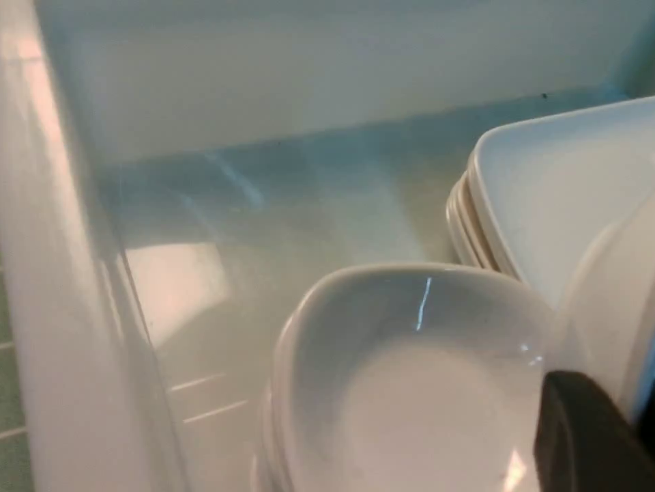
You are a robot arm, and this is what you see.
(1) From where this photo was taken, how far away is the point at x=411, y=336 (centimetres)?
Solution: 26.9 centimetres.
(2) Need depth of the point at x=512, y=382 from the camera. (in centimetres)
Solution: 26.4 centimetres.
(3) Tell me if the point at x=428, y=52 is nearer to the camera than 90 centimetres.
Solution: Yes.
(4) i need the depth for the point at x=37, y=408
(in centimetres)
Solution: 18.6 centimetres.
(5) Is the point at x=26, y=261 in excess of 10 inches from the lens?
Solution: No.
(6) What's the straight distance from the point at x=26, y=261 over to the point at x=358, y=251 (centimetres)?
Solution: 23.0 centimetres.
